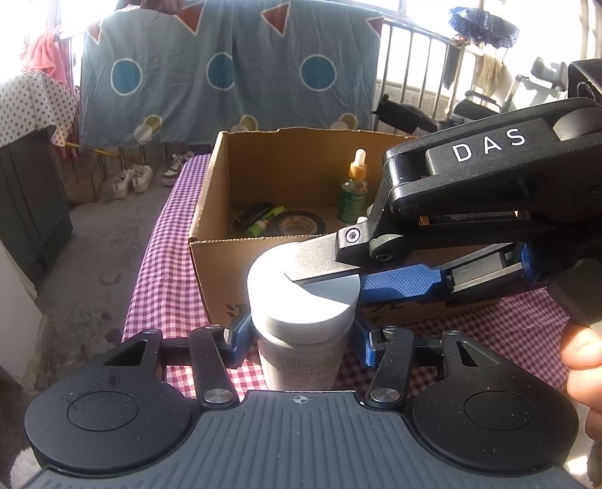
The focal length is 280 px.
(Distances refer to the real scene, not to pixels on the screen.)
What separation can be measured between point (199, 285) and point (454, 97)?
2026mm

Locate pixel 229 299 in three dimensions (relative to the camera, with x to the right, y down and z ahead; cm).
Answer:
(-4.7, 3.3, 17.7)

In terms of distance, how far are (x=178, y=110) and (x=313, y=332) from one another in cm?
155.5

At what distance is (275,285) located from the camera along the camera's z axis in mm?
118

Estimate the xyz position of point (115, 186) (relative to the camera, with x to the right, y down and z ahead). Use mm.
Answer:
(-991, -329, 1239)

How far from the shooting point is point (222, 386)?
0.07m

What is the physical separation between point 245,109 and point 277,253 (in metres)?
1.48

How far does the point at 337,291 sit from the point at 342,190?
0.766 ft

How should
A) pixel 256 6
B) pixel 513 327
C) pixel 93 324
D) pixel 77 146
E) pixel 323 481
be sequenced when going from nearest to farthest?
pixel 323 481
pixel 513 327
pixel 93 324
pixel 256 6
pixel 77 146

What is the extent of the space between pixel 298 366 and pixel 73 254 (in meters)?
1.23

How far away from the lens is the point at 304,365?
0.400ft

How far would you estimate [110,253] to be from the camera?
0.93 metres

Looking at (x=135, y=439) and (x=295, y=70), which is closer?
(x=135, y=439)

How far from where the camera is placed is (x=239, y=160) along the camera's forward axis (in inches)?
12.88

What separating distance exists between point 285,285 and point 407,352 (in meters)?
0.06

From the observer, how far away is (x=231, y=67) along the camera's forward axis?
121.1 cm

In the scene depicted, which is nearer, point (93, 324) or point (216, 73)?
point (93, 324)

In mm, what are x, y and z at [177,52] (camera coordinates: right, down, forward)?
(-639, -998, 1084)

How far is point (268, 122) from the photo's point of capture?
1.45 m

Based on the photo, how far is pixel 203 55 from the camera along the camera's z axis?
113.4cm

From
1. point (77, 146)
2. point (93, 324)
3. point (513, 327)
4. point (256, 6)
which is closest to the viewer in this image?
point (513, 327)

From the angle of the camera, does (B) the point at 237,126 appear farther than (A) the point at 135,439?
Yes

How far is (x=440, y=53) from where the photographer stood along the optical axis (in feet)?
4.38
